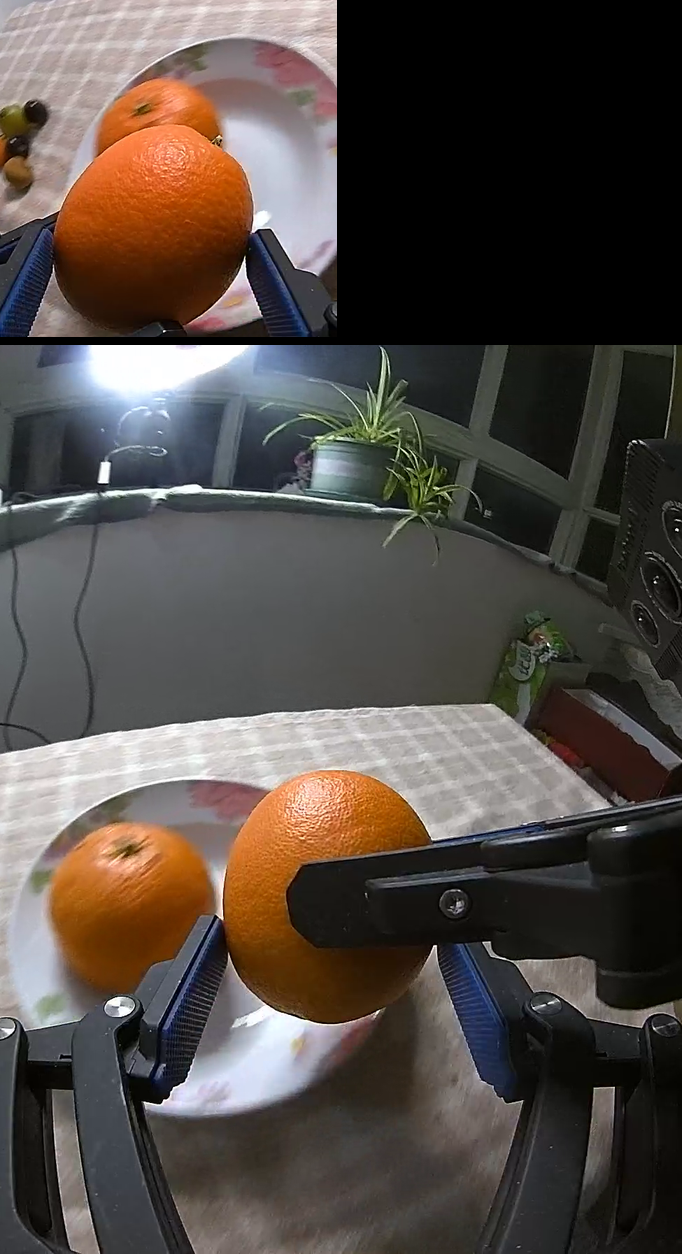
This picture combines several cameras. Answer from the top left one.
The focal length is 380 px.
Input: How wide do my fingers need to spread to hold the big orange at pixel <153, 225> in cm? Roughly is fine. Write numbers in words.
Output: Six centimetres
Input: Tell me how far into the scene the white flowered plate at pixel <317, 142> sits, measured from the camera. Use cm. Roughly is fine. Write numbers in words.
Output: Nineteen centimetres
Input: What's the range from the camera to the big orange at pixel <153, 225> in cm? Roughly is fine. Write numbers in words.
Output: Ten centimetres
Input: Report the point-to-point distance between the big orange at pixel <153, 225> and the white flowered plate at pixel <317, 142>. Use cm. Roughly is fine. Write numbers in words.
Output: Thirteen centimetres
